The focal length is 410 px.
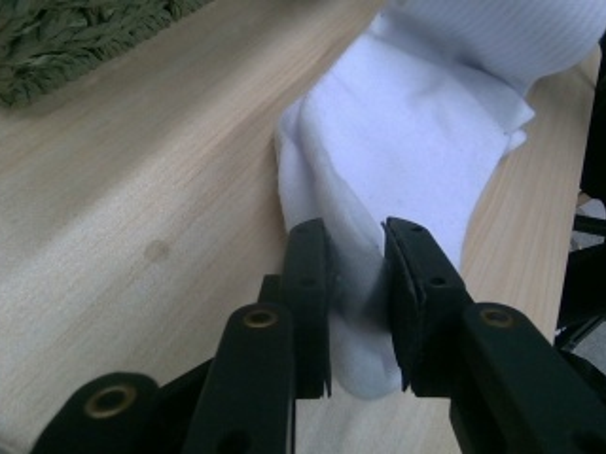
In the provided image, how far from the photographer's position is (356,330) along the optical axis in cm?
9.3

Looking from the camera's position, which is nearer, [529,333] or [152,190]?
[529,333]

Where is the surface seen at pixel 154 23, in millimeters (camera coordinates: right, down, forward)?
(-45, -61, 124)

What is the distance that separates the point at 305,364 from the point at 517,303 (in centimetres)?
13.8

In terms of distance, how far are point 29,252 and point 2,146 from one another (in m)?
0.03

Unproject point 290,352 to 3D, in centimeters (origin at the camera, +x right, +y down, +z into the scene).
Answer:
(-0.2, 1.9, 6.1)

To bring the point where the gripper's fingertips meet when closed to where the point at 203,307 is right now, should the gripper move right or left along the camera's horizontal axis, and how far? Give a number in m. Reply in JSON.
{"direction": "left", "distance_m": 0.040}

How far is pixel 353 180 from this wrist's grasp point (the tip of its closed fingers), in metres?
0.03

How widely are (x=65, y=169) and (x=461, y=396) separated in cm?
10.4

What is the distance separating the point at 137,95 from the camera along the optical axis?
4.75 inches

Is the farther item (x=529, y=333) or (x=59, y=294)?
(x=59, y=294)

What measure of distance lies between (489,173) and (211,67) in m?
0.13

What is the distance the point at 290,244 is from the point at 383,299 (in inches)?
0.94

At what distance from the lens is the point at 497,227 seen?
0.18 meters

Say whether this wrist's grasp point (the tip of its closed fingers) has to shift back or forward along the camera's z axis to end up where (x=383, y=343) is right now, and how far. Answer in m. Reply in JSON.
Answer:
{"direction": "back", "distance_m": 0.018}

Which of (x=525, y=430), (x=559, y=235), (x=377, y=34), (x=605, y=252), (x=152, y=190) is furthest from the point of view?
(x=605, y=252)

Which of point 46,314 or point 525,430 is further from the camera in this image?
point 46,314

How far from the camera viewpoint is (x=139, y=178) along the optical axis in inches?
4.44

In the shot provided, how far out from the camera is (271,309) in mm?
71

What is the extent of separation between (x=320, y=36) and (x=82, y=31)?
9.6 centimetres

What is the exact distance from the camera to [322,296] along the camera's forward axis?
0.07 meters

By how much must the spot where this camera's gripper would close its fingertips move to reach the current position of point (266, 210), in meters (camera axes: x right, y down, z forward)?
(-0.025, -0.011, 0.013)

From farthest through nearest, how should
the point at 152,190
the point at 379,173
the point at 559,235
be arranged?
the point at 559,235 → the point at 379,173 → the point at 152,190

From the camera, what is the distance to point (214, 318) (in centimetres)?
11.0

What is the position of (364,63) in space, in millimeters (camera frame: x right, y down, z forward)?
(26, -69, 170)

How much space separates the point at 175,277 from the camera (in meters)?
0.11

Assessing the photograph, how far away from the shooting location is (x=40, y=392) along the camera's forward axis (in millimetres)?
88
